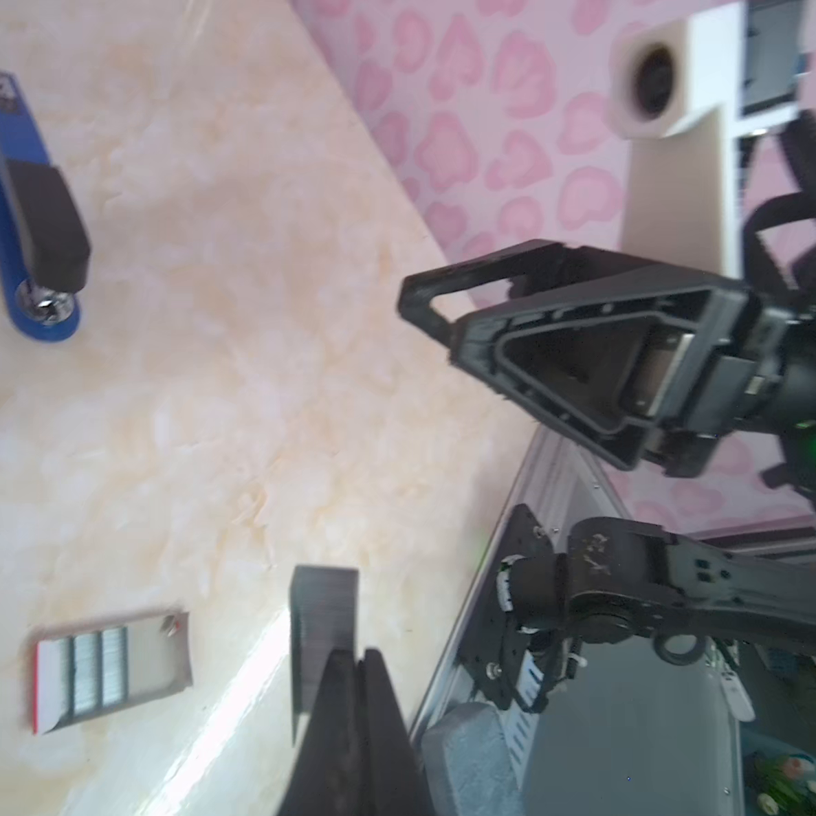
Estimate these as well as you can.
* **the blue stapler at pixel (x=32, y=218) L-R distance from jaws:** Left 0.158 meters.
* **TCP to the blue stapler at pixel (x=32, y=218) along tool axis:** 0.189 meters.
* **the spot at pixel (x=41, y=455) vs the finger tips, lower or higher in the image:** Higher.
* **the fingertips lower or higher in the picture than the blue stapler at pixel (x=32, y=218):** Lower.
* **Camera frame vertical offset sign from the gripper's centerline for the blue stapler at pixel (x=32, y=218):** Up.
